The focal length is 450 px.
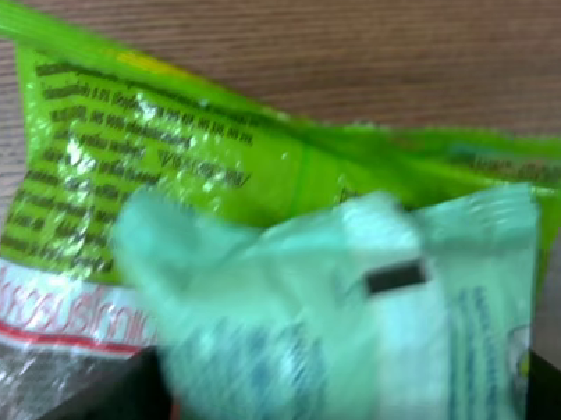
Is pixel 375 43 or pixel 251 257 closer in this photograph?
pixel 251 257

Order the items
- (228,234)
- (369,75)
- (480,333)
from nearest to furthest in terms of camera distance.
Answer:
1. (480,333)
2. (228,234)
3. (369,75)

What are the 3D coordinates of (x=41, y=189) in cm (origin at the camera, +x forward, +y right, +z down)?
(10.6, -5.2, -0.4)

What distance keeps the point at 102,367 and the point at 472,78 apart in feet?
0.41

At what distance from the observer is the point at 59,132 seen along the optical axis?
10.7 cm

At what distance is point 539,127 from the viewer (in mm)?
128

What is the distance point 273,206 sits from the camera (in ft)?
0.35

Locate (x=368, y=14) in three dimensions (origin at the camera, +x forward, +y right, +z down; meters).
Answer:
(0.131, 0.026, -0.058)

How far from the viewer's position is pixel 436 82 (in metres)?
0.13

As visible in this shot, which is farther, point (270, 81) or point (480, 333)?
point (270, 81)

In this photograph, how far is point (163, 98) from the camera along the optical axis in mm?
106

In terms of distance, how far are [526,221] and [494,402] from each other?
0.04 metres

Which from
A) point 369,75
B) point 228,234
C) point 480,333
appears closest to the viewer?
point 480,333

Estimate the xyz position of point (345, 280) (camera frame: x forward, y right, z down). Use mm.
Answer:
(76, 11, 12)

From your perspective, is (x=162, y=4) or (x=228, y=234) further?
(x=162, y=4)

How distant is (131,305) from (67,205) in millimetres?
26

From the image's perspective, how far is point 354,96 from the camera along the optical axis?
0.13 m

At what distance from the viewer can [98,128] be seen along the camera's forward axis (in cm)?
10.6

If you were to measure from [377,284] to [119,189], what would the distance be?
63mm

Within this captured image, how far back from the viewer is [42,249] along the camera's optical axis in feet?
0.34

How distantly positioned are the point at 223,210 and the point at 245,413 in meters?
0.05

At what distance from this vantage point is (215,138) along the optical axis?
0.11 meters
